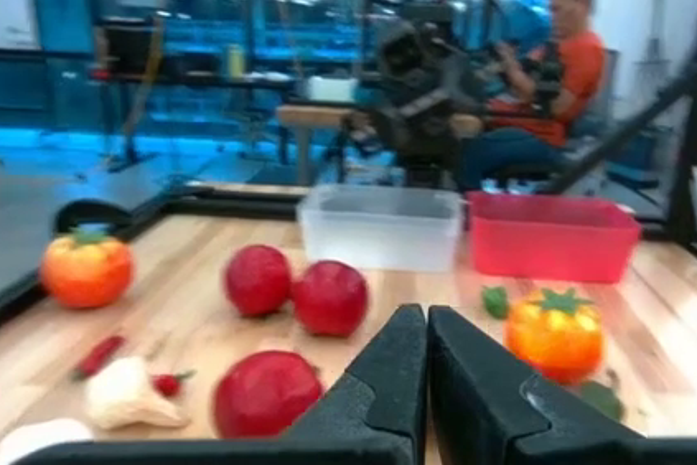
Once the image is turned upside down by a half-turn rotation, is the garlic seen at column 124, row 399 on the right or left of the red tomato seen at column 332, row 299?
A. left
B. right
B
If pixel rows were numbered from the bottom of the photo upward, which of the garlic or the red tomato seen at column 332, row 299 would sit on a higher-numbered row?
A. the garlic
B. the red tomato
B
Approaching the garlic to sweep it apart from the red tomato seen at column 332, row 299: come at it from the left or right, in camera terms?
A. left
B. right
B
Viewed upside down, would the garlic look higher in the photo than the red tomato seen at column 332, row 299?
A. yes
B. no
A
